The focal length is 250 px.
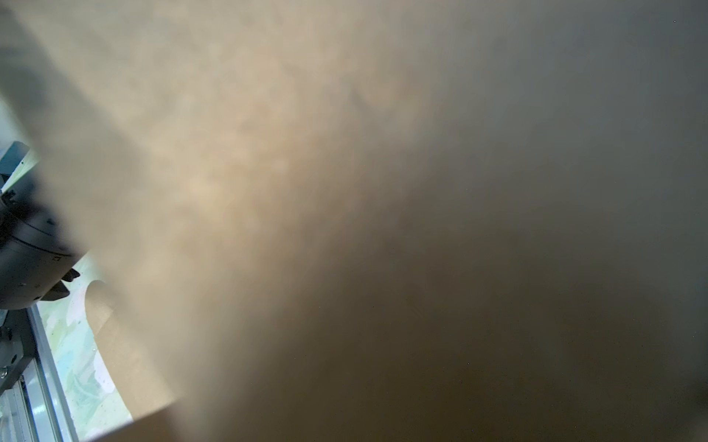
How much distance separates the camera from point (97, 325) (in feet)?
0.879

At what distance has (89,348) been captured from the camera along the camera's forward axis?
10.51 inches

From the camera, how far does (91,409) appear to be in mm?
247

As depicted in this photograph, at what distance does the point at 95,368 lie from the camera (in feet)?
0.844

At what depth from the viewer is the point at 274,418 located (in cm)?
7.2

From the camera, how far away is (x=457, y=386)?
0.421 ft

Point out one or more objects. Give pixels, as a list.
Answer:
- dark arm joint (27, 260)

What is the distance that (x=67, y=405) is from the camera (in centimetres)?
25.8
